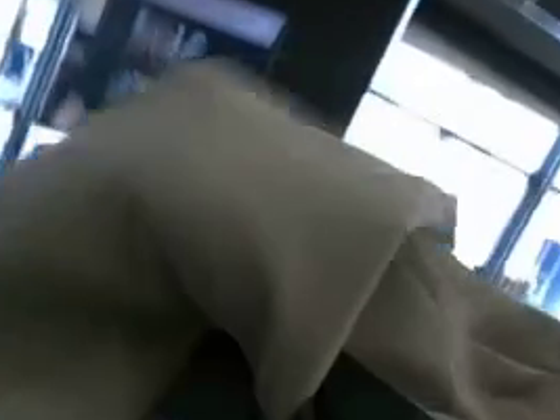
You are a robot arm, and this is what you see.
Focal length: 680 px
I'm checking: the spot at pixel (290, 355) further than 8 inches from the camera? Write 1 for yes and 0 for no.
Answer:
0
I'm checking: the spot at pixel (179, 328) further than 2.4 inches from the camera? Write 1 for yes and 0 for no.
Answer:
1
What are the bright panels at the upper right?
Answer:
Bright glass windows
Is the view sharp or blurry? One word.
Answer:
Blurry
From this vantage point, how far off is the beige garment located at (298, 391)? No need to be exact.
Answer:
about 3 inches
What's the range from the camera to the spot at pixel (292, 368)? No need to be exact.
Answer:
about 3 inches
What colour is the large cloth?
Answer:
Beige or tan
